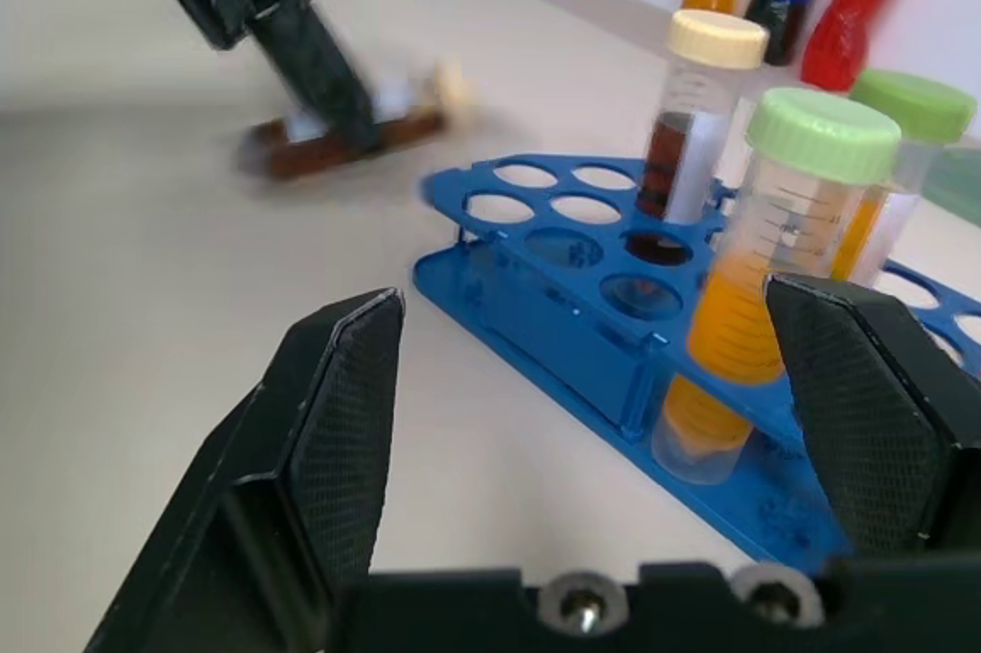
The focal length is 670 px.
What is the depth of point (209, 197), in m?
0.303
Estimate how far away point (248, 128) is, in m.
0.367
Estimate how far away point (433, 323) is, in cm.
26.1
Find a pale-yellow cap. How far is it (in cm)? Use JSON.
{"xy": [715, 39], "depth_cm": 22.1}
